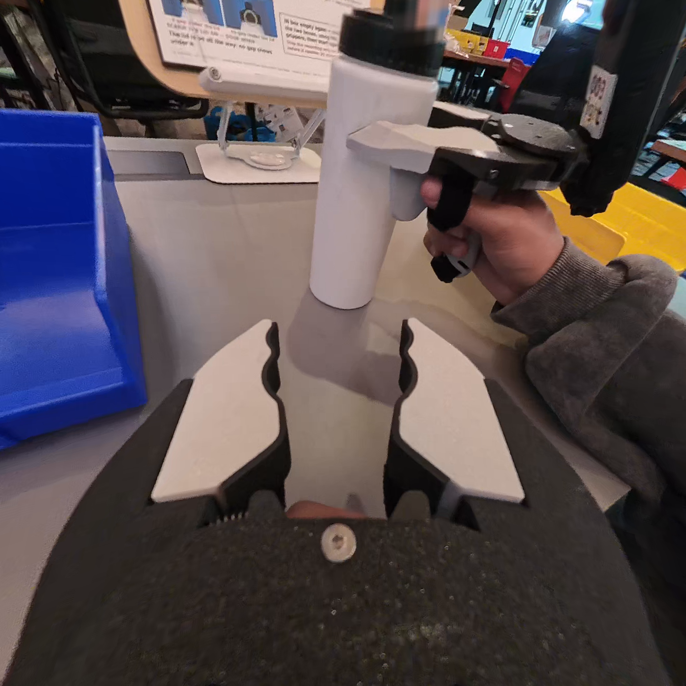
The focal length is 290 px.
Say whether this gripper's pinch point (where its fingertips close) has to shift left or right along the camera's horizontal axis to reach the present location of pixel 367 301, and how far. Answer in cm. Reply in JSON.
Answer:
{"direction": "right", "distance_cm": 2.7}

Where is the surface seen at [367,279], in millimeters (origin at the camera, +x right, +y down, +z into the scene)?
(24, -61, 278)

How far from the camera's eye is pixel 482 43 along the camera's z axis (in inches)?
95.68

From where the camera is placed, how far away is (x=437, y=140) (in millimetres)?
171

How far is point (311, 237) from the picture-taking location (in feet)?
1.27

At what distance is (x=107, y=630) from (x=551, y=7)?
15.175 ft

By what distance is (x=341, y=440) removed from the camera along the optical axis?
21.2 centimetres

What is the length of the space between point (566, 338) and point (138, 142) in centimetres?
68.8

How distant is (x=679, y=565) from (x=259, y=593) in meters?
0.33

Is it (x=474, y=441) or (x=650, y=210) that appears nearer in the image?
(x=474, y=441)

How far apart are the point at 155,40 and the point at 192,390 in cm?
44.3

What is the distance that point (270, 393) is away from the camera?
89 mm

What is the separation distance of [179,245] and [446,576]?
1.256ft

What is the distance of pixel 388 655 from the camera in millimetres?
38

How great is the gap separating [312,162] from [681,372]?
59.1 cm

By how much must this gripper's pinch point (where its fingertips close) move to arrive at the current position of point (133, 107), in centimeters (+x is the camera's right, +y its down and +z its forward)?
(-97.9, -109.4, 120.3)

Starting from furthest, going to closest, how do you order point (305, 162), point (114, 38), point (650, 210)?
point (114, 38) → point (305, 162) → point (650, 210)

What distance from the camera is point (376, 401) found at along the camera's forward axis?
0.24 meters

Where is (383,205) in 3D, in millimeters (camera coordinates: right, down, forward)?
(31, -106, 221)

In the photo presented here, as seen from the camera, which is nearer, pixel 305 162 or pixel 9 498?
pixel 9 498

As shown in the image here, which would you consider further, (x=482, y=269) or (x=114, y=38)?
(x=114, y=38)

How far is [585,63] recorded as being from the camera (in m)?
2.10

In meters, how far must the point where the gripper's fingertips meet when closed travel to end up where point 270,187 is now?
0.42

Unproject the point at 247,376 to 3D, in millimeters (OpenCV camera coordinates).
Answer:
(-30, 11, 91)

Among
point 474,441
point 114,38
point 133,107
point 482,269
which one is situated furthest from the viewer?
point 133,107

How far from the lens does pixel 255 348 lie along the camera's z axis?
10.4cm

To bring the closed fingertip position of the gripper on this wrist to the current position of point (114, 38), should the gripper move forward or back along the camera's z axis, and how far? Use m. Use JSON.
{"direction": "forward", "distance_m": 0.995}
